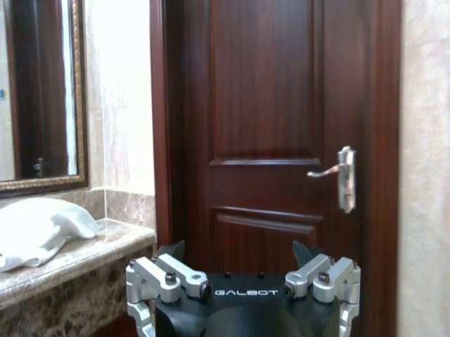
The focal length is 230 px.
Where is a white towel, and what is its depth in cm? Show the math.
Pixel: (39, 227)
Opposite edges: (41, 197), (50, 258)
Size in pixels = √((50 − 41)² + (258 − 197)²) = 62 px
Actual size ≈ 18.8 cm
Distance from the camera = focal length × actual size / size in pixels = 230 × 18.8 / 62 = 69.7 cm
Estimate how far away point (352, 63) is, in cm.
65.6
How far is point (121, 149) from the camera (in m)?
1.075
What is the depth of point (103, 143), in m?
1.144
